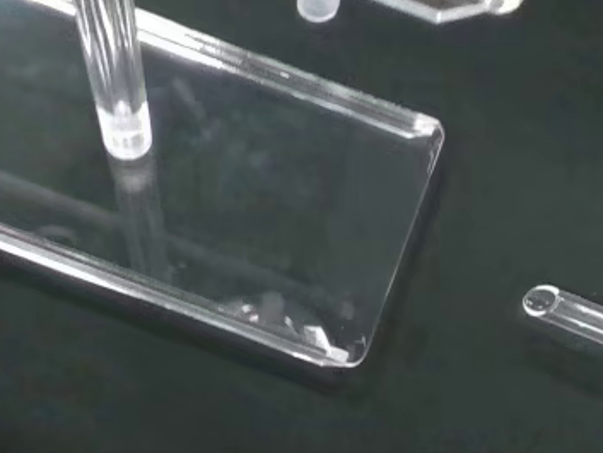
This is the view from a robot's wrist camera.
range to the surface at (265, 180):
35.4 cm
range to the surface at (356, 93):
37.0 cm
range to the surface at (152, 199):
34.8 cm
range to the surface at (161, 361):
32.9 cm
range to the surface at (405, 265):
34.7 cm
